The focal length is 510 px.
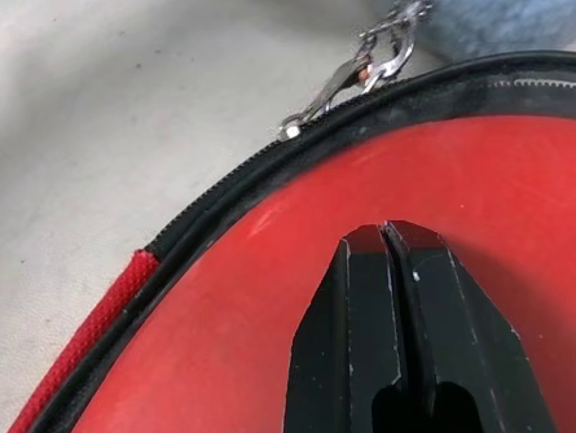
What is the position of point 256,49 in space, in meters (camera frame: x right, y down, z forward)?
(-0.011, -0.059, 0.178)

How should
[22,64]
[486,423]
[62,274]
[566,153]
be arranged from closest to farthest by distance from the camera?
[486,423], [566,153], [62,274], [22,64]

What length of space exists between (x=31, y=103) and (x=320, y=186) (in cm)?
13.9

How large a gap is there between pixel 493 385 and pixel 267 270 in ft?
0.184

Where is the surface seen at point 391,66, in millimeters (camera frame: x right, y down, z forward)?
(25, -36, 119)

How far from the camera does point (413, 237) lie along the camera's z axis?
86 millimetres

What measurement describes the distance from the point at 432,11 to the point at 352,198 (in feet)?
0.182

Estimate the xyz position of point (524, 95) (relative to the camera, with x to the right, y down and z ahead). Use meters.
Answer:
(0.054, -0.028, 0.112)

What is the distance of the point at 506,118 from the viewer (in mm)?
110

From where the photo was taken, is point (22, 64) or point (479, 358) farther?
point (22, 64)

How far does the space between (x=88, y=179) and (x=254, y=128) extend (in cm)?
5.6

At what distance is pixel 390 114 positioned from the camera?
119 mm

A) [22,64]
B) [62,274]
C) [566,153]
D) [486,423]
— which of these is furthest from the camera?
[22,64]

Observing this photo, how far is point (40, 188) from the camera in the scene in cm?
17.0

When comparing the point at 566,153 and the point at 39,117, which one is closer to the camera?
the point at 566,153

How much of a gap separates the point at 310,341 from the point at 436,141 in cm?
6.2

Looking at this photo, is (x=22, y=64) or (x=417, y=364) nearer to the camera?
(x=417, y=364)

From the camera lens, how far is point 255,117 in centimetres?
16.1

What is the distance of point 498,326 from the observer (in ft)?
0.221

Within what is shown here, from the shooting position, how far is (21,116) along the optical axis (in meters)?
0.195

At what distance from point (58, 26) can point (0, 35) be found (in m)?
0.031

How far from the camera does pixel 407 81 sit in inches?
4.60

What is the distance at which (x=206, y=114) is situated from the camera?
0.550 feet
